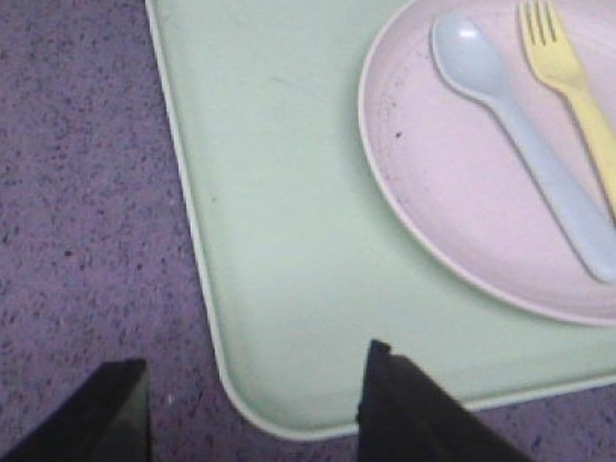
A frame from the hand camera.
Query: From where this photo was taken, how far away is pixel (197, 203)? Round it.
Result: 34 cm
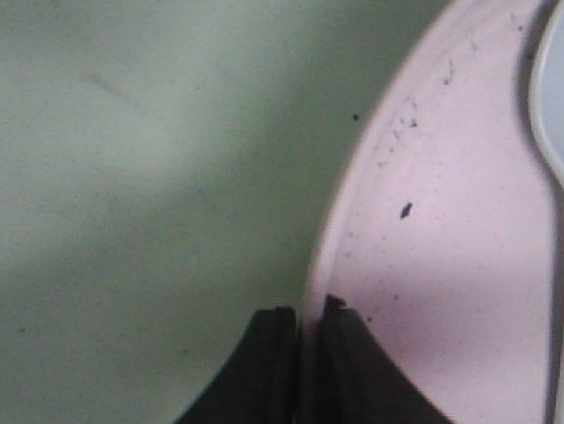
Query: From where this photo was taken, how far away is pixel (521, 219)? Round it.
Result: 18 cm
